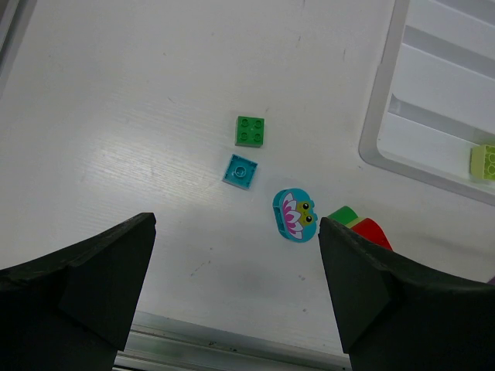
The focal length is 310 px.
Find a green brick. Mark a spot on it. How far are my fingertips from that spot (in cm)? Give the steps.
Where the fingertips would meet: at (235, 222), depth: about 14.9 cm
Green brick: at (250, 131), depth: about 35.5 cm
Forward = object depth - fingertip depth = 35.5 - 14.9 = 20.6 cm
Right of the fingertips: about 0.9 cm
Down from the fingertips: about -8.4 cm
Total distance = sqrt(forward^2 + right^2 + down^2) = sqrt(20.6^2 + 0.9^2 + (-8.4)^2) = 22.3 cm
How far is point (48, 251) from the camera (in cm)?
32.9
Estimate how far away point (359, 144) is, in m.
0.396
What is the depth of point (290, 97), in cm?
38.5
